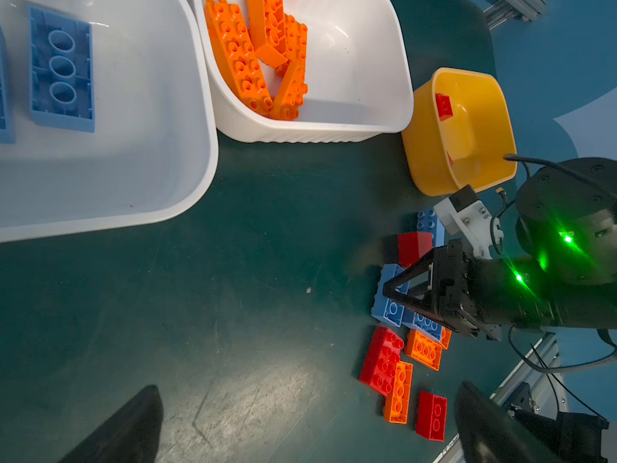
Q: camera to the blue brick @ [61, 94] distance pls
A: Approximately 18.6 cm.
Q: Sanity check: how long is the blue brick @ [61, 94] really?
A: Approximately 6.8 cm.
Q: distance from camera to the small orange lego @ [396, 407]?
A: Approximately 34.4 cm.
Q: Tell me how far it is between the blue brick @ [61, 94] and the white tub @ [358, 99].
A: Approximately 29.9 cm.
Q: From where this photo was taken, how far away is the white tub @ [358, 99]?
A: Approximately 37.5 cm.
